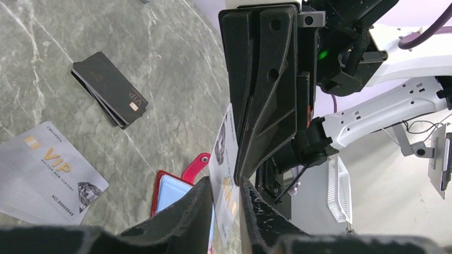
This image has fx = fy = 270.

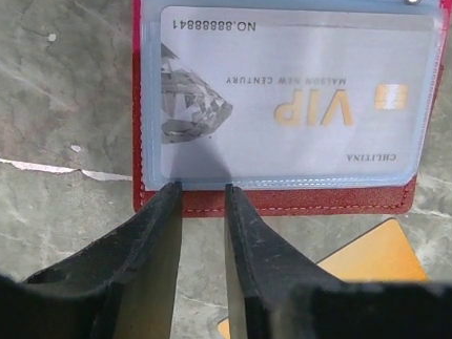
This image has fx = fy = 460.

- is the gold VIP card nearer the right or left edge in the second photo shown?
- right
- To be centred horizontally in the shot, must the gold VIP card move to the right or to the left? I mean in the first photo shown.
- right
